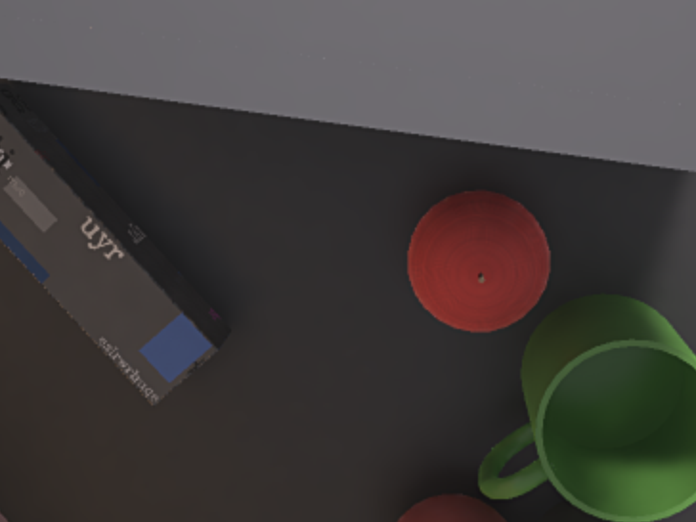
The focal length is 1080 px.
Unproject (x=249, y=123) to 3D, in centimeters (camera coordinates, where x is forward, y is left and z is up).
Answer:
(56.5, 5.2, 7.3)

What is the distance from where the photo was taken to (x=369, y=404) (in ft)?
1.940

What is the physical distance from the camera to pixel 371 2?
282mm

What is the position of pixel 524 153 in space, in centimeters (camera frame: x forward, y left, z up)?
(55.7, -9.2, 5.6)

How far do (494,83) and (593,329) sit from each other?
253 mm

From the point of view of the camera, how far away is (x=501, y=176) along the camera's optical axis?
560 millimetres

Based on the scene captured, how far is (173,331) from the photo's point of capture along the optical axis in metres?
0.552

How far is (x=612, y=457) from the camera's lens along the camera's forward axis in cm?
56.8

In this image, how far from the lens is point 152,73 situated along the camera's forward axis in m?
0.290

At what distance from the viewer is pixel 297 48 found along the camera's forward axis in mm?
286

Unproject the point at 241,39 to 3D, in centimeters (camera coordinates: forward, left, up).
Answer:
(28.6, 2.8, 5.9)

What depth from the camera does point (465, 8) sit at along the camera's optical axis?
28.0 centimetres

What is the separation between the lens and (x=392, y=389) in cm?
58.9
